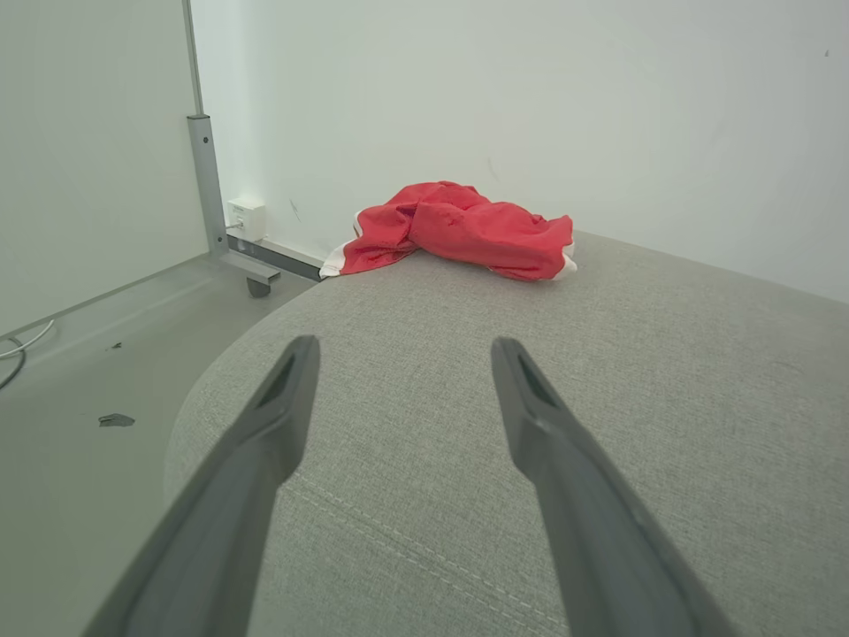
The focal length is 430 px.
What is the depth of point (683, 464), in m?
0.241
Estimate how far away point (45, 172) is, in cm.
70.6
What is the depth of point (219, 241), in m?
1.015
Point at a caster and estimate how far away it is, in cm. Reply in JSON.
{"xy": [257, 288], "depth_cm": 102.9}
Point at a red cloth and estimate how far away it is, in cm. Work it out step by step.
Location: (438, 218)
Edges: (354, 228), (572, 232)
Size in the image = √((572 − 354)² + (232 − 228)²) = 218 px
Real size ≈ 20.8 cm
Distance = focal length × real size / size in the image = 430 × 20.8 / 218 = 41.0 cm
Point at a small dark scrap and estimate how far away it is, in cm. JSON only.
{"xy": [111, 421], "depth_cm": 69.9}
